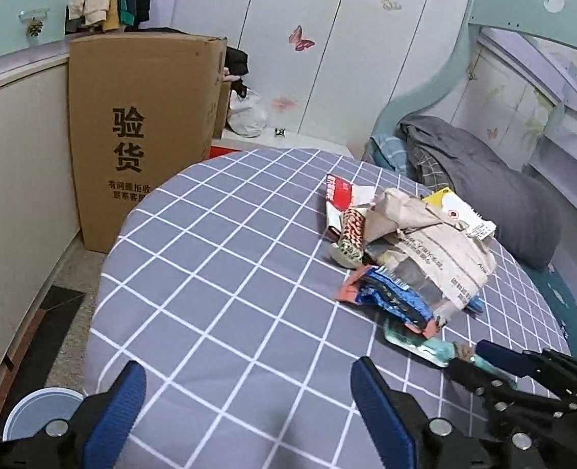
Question: Roughly how far is pixel column 261, row 175 from pixel column 362, row 139 in the actual scene?
Answer: ~1.418 metres

Question: What's the distance to pixel column 26, row 381 from the camera position?
Answer: ~0.608 metres

Question: Check whether pixel column 220, row 21 lies at a greater depth than pixel column 362, row 139.
Answer: no

